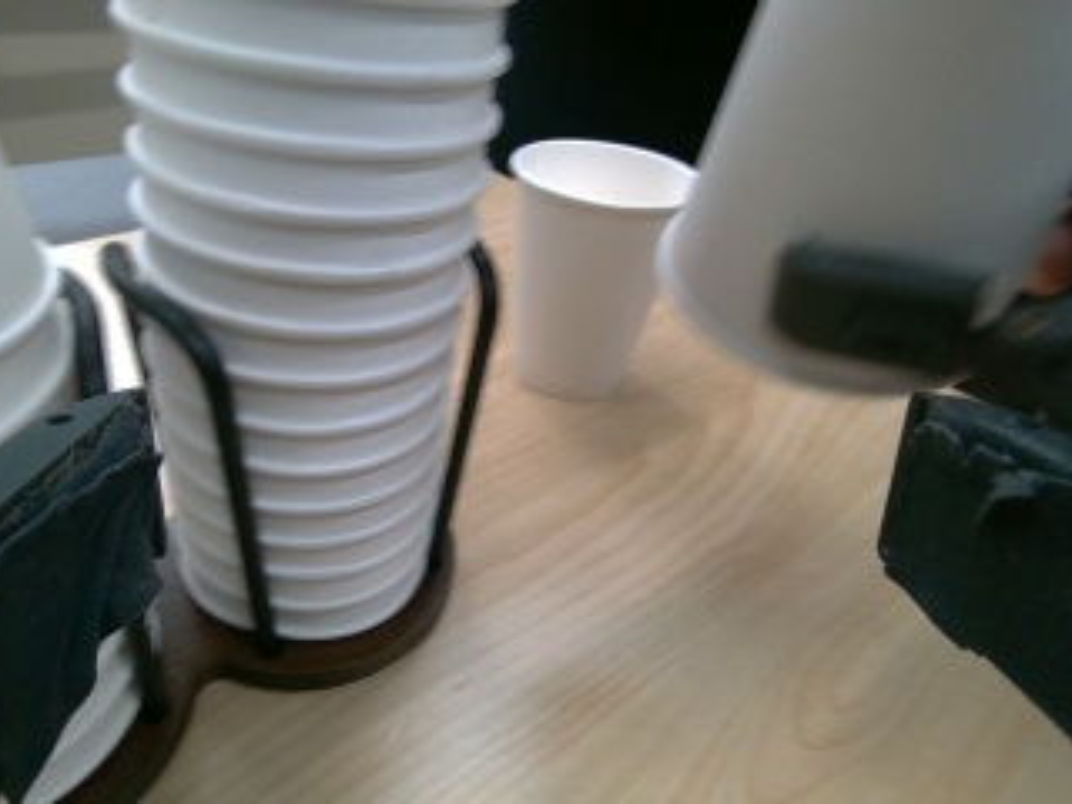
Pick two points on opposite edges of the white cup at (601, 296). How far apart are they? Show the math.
Actual size ≈ 12.9 cm
Edge pixels: (601, 142), (601, 396)
Size in pixels = 396 − 142 = 254 px
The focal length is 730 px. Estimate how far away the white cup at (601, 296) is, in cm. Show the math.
Distance = focal length × actual size ÷ size in pixels = 730 × 12.9 ÷ 254 = 37.1 cm
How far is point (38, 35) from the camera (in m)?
1.346
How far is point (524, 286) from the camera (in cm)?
35.3
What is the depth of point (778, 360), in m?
0.172
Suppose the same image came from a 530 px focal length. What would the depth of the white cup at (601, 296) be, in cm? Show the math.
Distance = focal length × actual size ÷ size in pixels = 530 × 12.9 ÷ 254 = 26.9 cm
